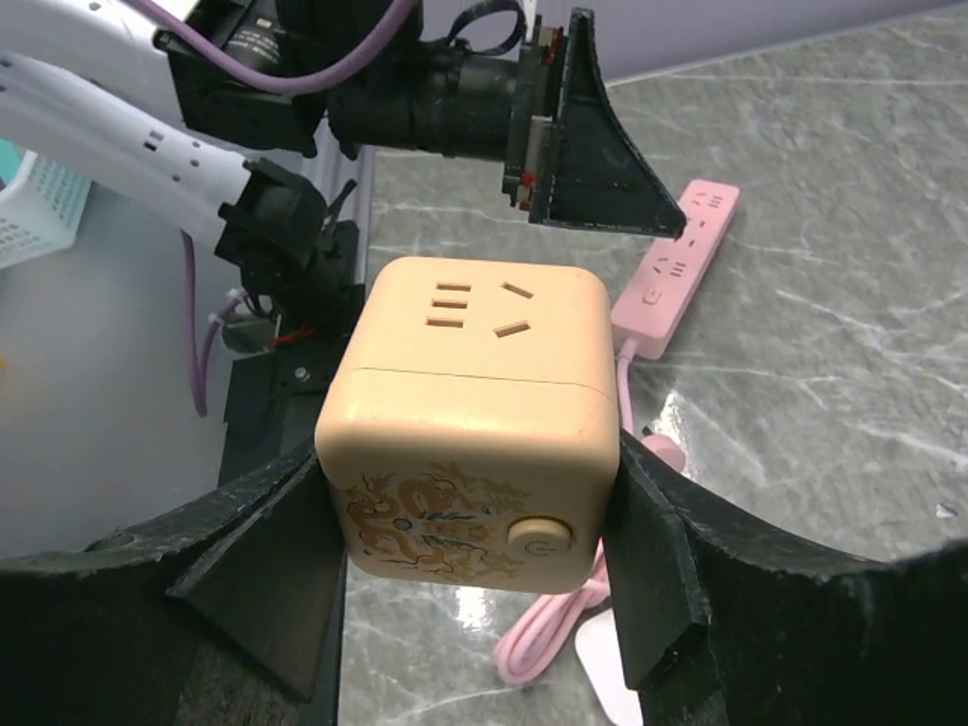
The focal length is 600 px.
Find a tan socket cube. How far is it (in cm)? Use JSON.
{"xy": [469, 427], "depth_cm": 10.4}
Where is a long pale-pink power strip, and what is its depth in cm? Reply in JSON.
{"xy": [646, 313], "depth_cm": 42.7}
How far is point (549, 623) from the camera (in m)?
0.37
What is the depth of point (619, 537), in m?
0.12
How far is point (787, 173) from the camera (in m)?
0.55
